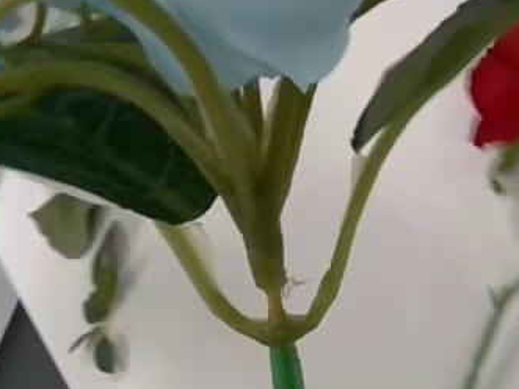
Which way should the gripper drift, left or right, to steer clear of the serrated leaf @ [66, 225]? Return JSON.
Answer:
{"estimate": "right"}
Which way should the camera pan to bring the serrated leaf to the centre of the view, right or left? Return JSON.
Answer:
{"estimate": "left"}
